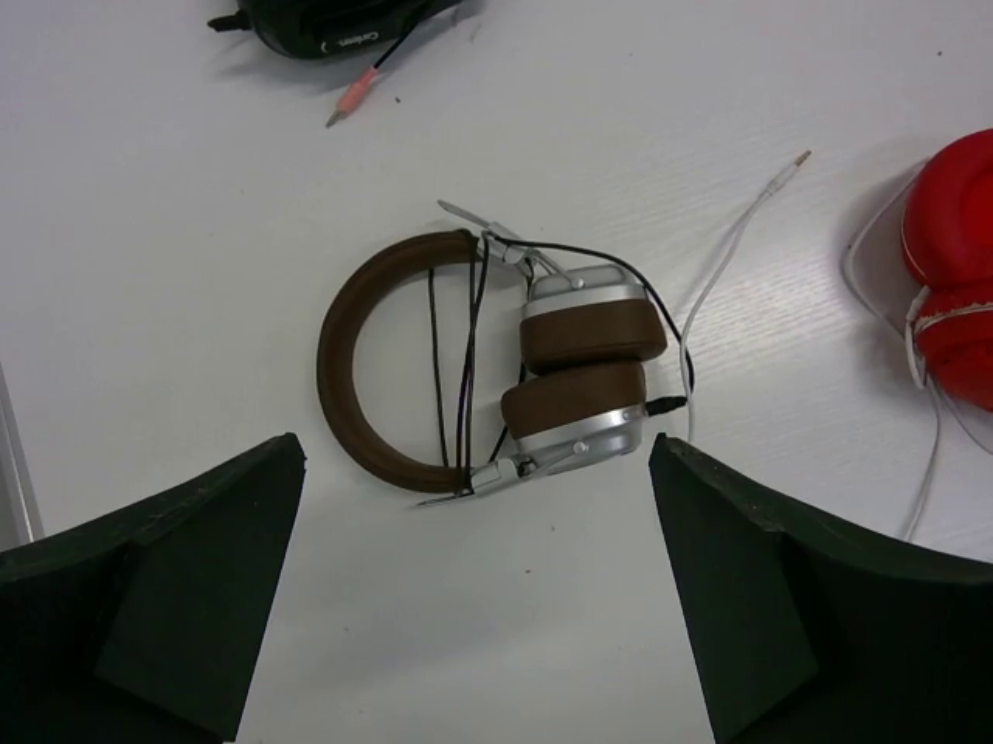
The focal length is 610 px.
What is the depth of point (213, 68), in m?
0.390
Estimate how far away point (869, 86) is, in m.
0.350
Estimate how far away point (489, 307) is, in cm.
36.1
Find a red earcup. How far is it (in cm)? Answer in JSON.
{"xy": [950, 208], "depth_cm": 29.4}
